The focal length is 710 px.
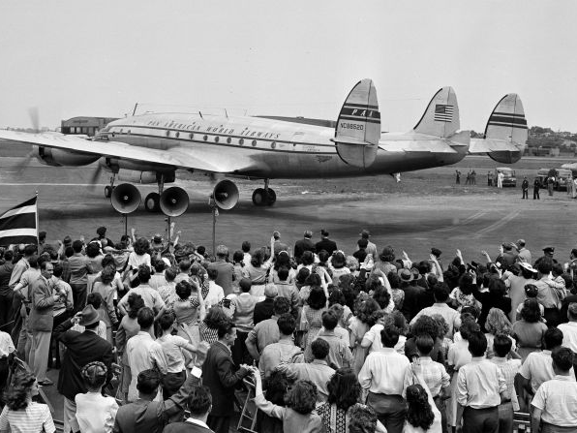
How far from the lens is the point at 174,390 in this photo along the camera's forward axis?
6836mm

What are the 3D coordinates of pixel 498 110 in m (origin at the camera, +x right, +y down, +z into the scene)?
(8.97, -4.52, 30.37)

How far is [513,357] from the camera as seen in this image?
8.05 m

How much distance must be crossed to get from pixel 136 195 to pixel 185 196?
1.97m

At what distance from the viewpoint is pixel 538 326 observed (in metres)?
8.82

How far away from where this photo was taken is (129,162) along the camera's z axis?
31117 mm

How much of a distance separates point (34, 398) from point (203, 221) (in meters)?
20.7

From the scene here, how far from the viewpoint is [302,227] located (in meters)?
27.0

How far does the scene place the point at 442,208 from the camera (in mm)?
34057

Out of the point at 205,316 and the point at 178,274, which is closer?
the point at 205,316

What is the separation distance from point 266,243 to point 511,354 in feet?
51.6

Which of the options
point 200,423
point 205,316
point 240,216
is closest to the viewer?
point 200,423

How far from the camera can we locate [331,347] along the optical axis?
26.2 feet

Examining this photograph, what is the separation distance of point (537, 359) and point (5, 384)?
6.54 metres

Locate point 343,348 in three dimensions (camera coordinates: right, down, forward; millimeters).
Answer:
(614, 1479, 7967)

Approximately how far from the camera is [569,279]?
12142 millimetres

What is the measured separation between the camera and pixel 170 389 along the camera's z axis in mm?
6785

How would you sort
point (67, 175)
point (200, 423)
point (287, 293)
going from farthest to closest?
1. point (67, 175)
2. point (287, 293)
3. point (200, 423)

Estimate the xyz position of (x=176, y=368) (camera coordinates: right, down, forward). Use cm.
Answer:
(-130, 177, 825)

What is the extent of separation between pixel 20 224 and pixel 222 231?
1151 centimetres

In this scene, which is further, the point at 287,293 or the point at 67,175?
the point at 67,175

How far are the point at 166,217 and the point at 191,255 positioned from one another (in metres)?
15.4
